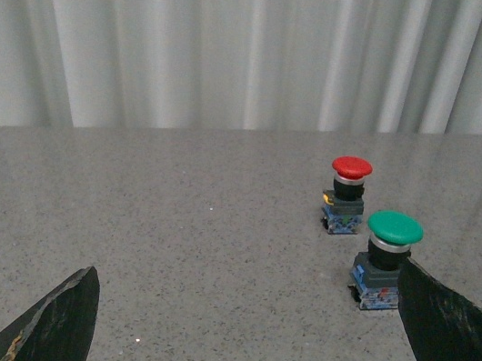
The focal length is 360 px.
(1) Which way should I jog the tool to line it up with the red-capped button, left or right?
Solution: right
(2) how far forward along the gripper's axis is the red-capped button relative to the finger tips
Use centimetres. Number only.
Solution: 24.5
